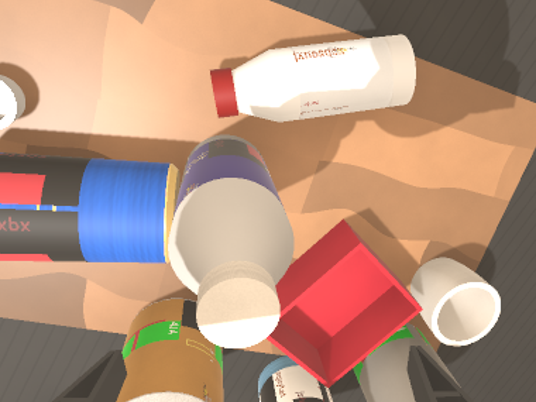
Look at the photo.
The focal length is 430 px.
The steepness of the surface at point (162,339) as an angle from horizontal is 90 deg.
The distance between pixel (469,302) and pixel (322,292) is 133 millimeters.
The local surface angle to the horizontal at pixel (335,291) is 0 deg.
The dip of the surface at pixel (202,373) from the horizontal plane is 90 deg.
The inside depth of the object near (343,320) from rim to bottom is 43 millimeters.
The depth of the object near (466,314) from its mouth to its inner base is 49 millimeters.
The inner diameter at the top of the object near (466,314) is 51 millimeters.
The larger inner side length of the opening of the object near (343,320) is 94 millimeters.
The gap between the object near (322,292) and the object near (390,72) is 89 millimeters.
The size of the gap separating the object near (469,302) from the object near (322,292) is 7 millimeters.
